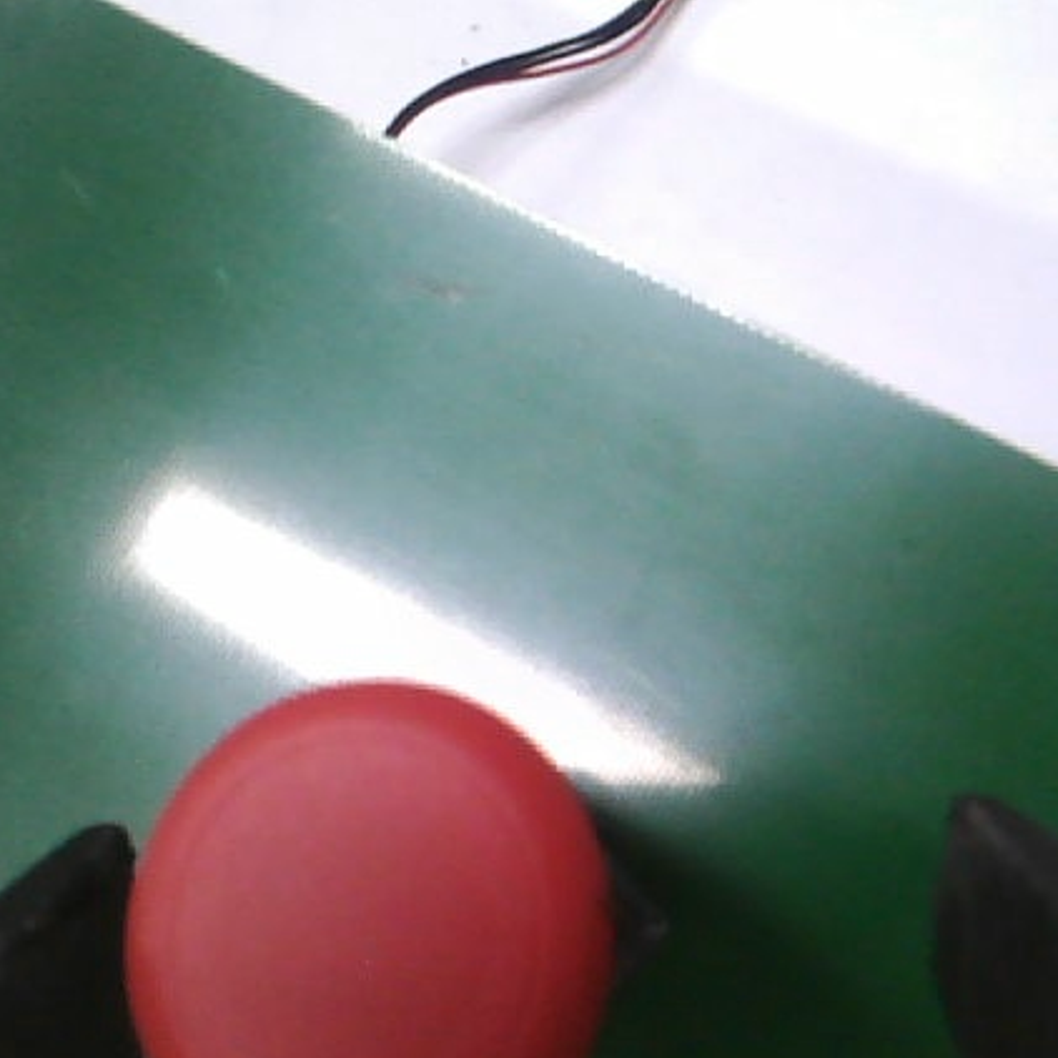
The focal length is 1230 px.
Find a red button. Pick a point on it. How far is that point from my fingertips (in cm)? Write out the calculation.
Where the fingertips would meet: at (560, 909), depth ≈ 11.7 cm
Red button: at (372, 943), depth ≈ 8.8 cm
Forward = object depth - fingertip depth = 8.8 - 11.7 = -2.9 cm
Right of the fingertips ≈ -1.4 cm
Down from the fingertips ≈ -0.5 cm
Total distance = √(forward² + right² + down²) = √((-2.9)² + (-1.4)² + (-0.5)²) = 3.3 cm
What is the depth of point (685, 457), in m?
0.176
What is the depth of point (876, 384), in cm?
17.6
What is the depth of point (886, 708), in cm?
16.6
